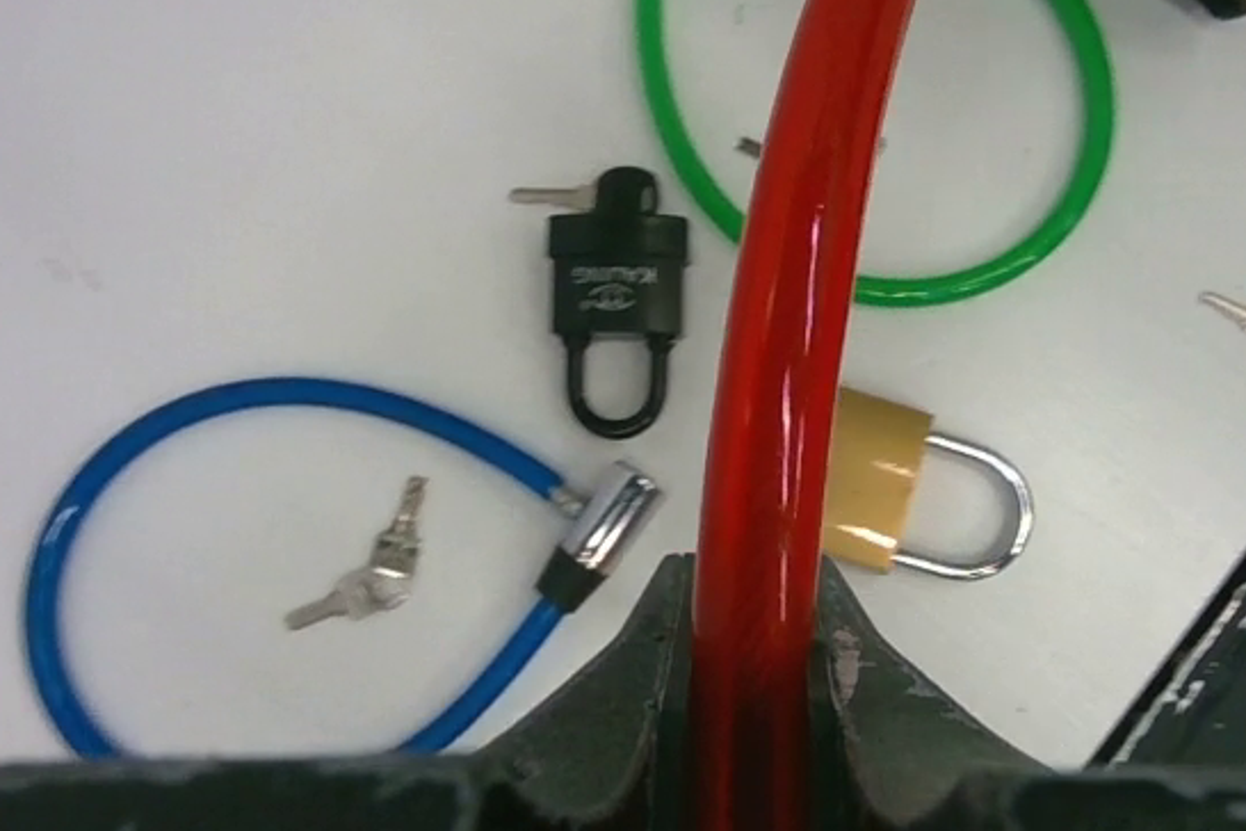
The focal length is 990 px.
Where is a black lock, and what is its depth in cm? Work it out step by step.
Location: (619, 245)
Opposite edges: (618, 167), (618, 437)
Size in pixels = 437 - 167 = 270 px
Real size ≈ 11.3 cm
Distance from the camera = focal length × real size / size in pixels = 990 × 11.3 / 270 = 41.4 cm
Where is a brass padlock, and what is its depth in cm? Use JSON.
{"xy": [882, 432], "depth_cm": 38.8}
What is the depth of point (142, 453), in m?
0.404
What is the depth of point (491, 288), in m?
0.411
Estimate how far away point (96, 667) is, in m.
0.394
